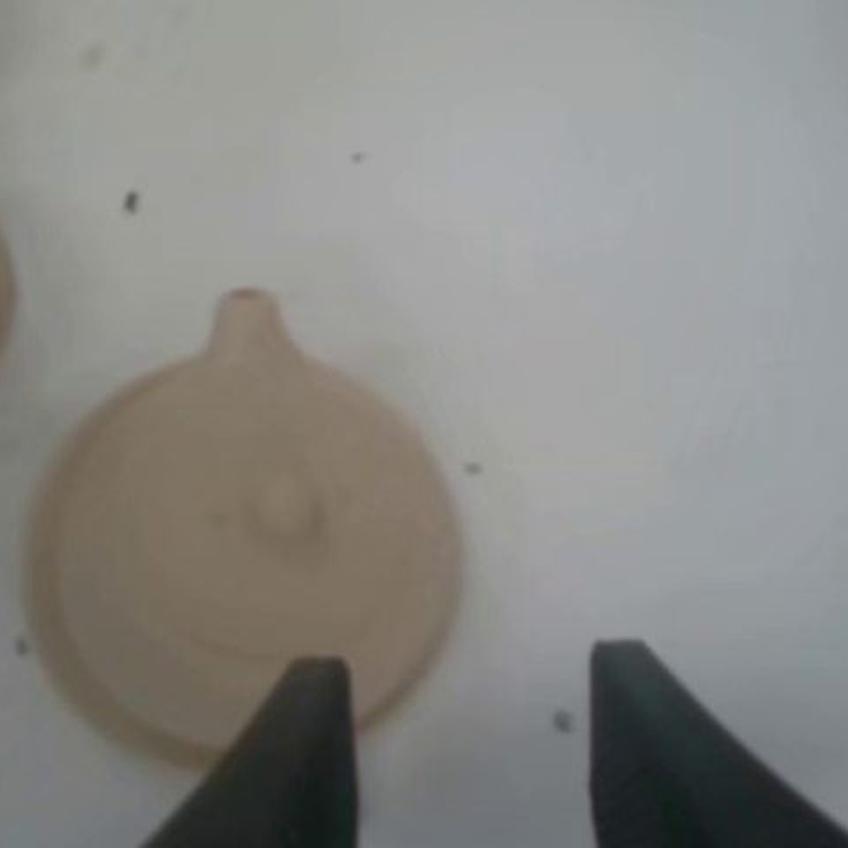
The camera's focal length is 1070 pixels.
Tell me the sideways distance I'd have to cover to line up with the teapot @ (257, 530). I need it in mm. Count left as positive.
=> 41
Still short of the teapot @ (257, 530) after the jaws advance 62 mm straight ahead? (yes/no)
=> yes
